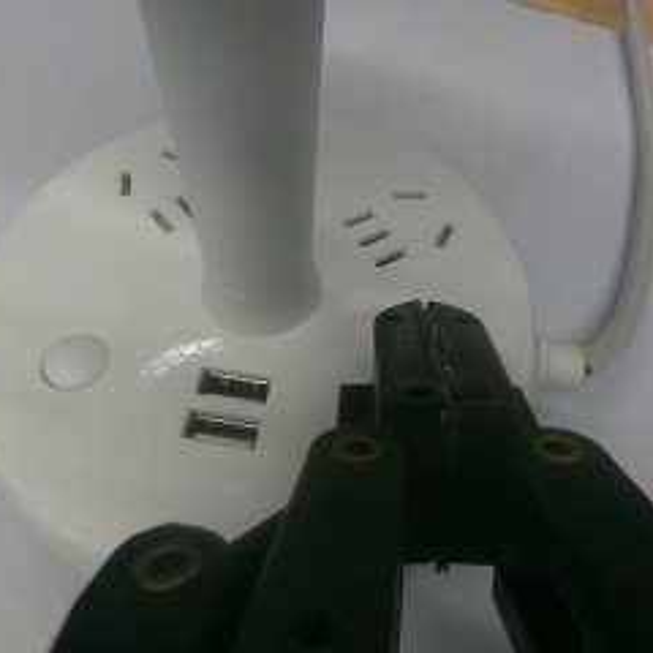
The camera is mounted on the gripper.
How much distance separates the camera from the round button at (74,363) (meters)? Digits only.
0.111
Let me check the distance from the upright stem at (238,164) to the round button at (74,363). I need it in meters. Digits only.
0.055
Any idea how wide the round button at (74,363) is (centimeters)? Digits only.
1.2
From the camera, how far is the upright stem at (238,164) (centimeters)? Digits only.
8.3
